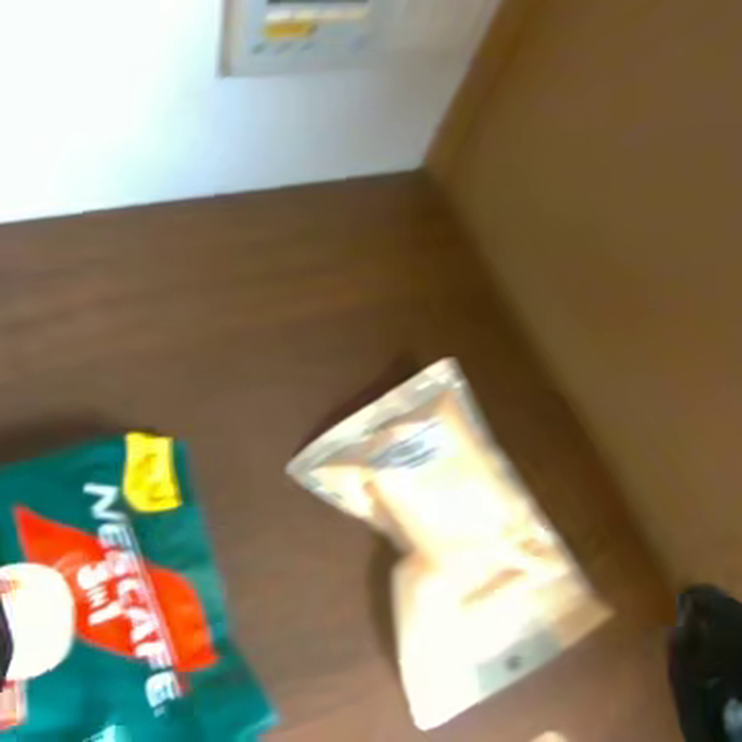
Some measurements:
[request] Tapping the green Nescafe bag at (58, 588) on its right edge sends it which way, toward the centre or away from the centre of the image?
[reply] Away from the centre
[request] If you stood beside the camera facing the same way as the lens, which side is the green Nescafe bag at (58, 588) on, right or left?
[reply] Left
